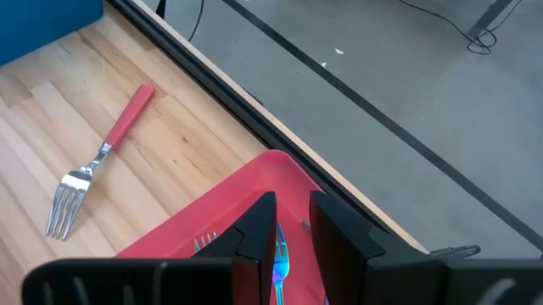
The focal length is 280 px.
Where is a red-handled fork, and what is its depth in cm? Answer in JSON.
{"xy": [72, 189], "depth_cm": 25.3}
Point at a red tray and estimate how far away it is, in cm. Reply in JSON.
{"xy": [272, 173], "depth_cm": 28.6}
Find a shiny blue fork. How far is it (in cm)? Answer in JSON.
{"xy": [282, 263], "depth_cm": 25.1}
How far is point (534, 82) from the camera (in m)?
1.872
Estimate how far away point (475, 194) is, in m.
1.362
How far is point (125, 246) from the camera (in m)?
0.256
